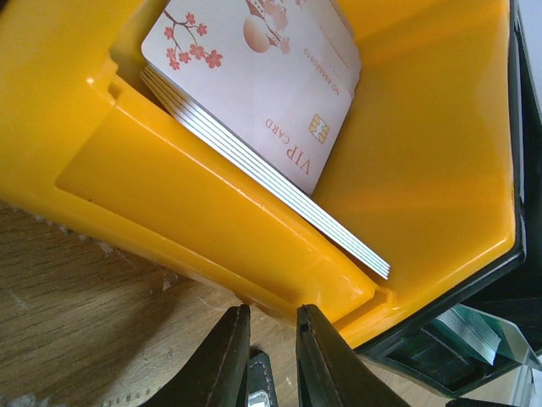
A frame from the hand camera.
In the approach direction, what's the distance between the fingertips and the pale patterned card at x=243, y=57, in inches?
Around 2.2 inches.
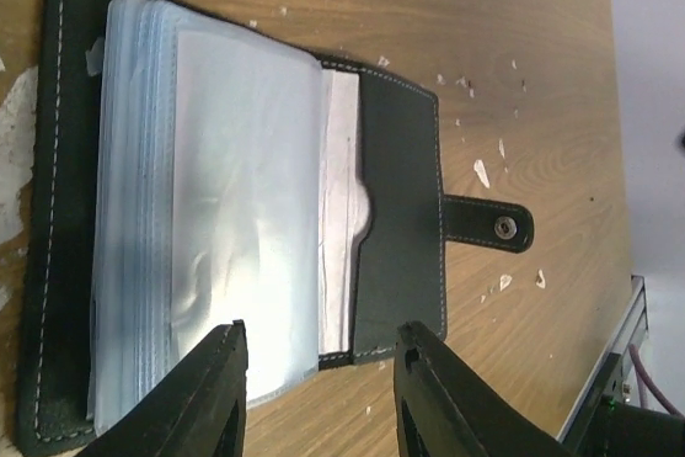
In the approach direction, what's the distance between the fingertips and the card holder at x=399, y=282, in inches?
Around 2.9 inches.
